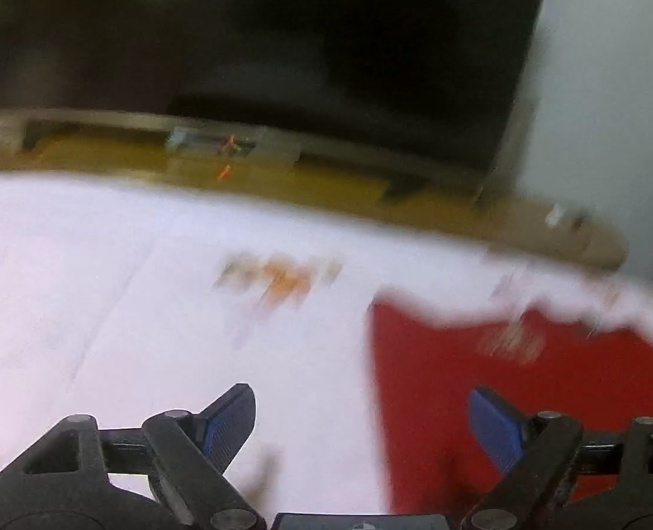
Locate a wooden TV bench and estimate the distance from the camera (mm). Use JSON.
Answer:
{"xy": [305, 172], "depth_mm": 823}

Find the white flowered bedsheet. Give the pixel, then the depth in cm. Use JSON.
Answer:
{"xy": [97, 303], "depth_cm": 23.1}

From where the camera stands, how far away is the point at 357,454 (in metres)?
0.19

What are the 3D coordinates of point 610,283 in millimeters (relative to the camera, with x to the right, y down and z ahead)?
(314, 18, 425)

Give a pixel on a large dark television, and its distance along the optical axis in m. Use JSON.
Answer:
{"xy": [275, 12], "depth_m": 0.693}

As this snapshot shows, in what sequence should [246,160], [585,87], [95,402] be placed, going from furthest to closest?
1. [585,87]
2. [246,160]
3. [95,402]

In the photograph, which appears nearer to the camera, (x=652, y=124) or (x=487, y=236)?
(x=487, y=236)

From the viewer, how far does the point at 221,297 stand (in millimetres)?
263

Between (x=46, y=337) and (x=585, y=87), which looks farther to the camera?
(x=585, y=87)

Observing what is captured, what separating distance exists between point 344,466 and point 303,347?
3.08 inches

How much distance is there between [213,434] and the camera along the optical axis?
10.0 centimetres

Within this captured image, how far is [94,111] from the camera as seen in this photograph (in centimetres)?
76.3

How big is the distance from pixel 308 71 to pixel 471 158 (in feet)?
1.15

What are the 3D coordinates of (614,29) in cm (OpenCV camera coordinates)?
(74.7, -64.6, 88.3)

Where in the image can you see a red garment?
(572, 409)

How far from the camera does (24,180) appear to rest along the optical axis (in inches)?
13.15

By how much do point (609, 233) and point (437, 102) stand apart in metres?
0.63

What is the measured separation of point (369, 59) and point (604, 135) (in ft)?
2.43

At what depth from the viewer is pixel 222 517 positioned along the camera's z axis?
0.06 m

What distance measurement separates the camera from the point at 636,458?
65mm

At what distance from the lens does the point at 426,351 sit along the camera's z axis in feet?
0.79
